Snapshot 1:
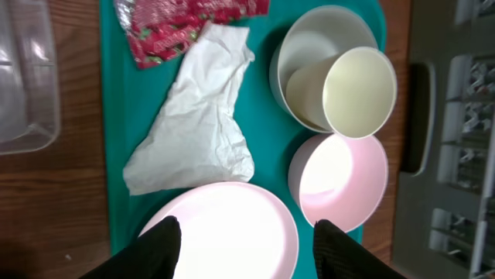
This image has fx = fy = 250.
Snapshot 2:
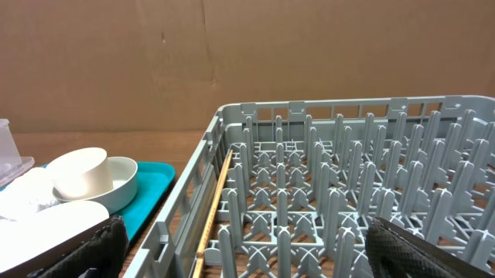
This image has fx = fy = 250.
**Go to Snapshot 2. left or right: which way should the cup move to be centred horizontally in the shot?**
right

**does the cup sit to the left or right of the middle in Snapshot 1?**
right

